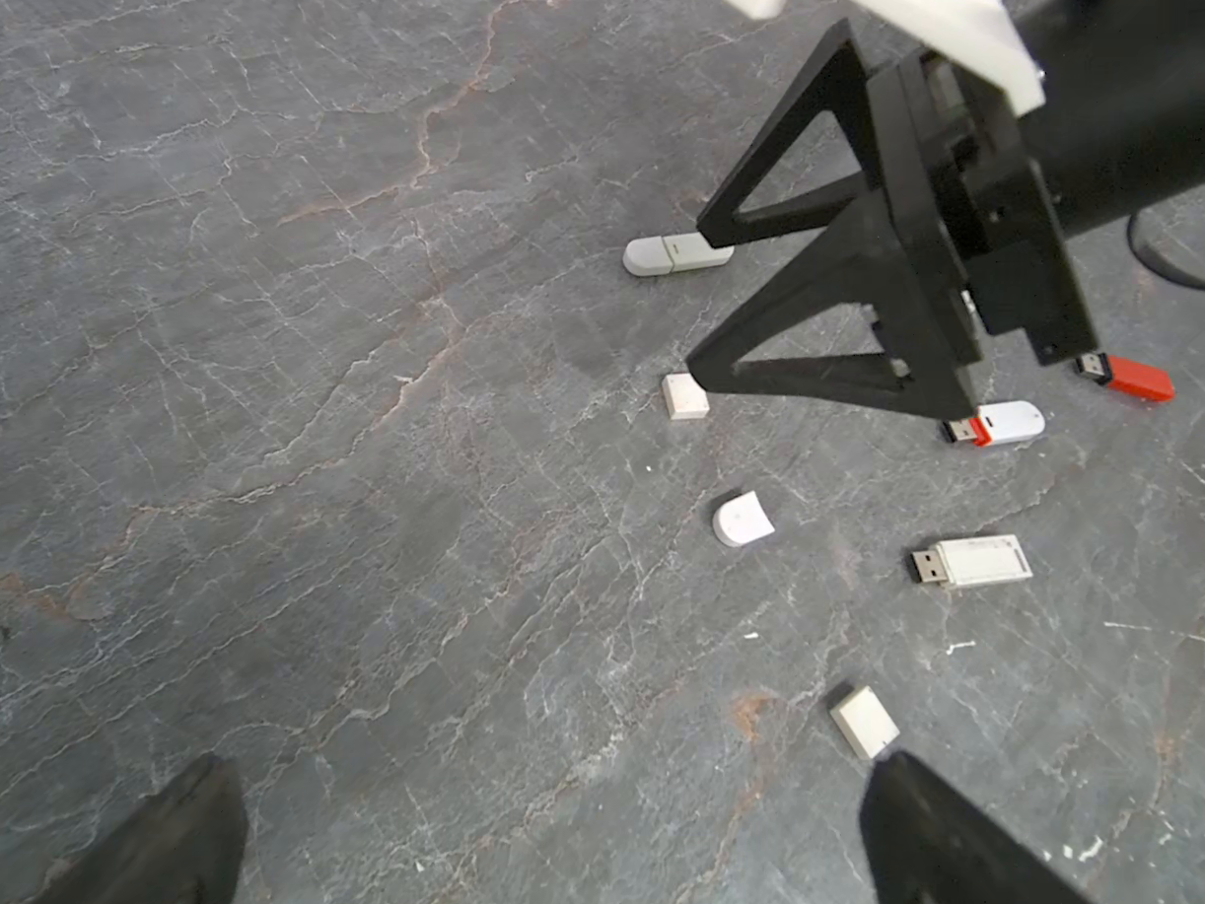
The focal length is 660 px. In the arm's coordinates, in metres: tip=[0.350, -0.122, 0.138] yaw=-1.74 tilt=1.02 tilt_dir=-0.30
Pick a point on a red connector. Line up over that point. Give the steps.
Red connector: pixel (1139, 382)
Where the gripper would land: (463, 807)
Gap right in the image ≈ 0.347 m
Gap up in the image ≈ 0.185 m
Image right, in the arm's axes = (cos(yaw), sin(yaw)) = (cos(-1.74), sin(-1.74)) = (-0.168, -0.986)
Image up, in the arm's axes = (-sin(yaw), cos(yaw)) = (0.986, -0.168)
Move = gap right × image right + gap up × image up = 0.347 × (-0.168, -0.986) + 0.185 × (0.986, -0.168) = (0.124, -0.373) m
Goal = tip + move = (0.350, -0.122) + (0.124, -0.373) = (0.474, -0.495) m
Length of the move = √(0.124² + (-0.373)²) = 0.393 m
Already lined up (within 0.02 m)? 0.393 ≥ 0.02, so no
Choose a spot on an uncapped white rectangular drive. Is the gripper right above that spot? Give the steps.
Uncapped white rectangular drive: pixel (973, 564)
Where the gripper would land: (463, 807)
Gap right in the image ≈ 0.210 m
Gap up in the image ≈ 0.084 m
Image right, in the arm's axes = (cos(yaw), sin(yaw)) = (cos(-1.74), sin(-1.74)) = (-0.168, -0.986)
Image up, in the arm's axes = (-sin(yaw), cos(yaw)) = (0.986, -0.168)
Move = gap right × image right + gap up × image up = 0.210 × (-0.168, -0.986) + 0.084 × (0.986, -0.168) = (0.048, -0.221) m
Goal = tip + move = (0.350, -0.122) + (0.048, -0.221) = (0.398, -0.343) m
Length of the move = √(0.048² + (-0.221)²) = 0.226 m
Lined up (within 0.02 m)? 0.226 ≥ 0.02, so no
